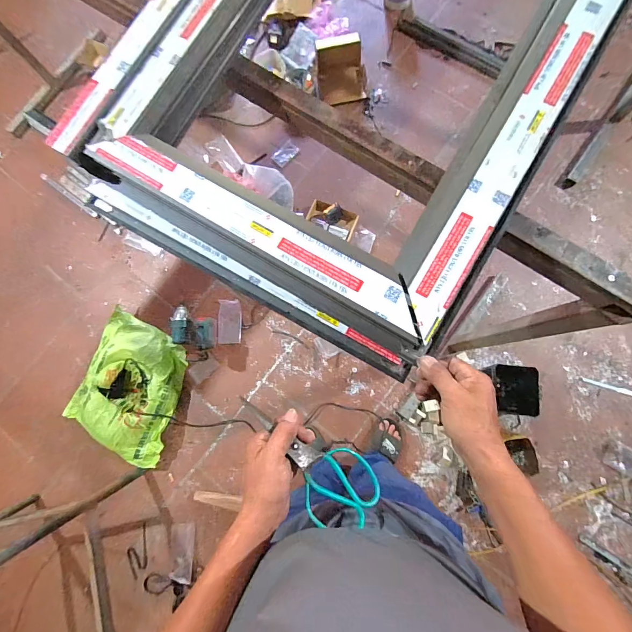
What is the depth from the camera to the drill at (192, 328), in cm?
125.4
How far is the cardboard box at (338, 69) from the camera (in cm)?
149.0
